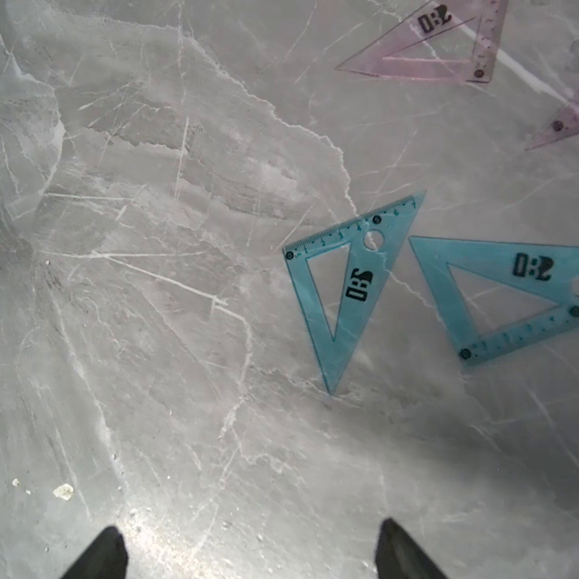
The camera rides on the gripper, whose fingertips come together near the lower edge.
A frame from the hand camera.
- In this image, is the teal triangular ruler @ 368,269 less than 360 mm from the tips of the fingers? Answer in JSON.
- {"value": true}
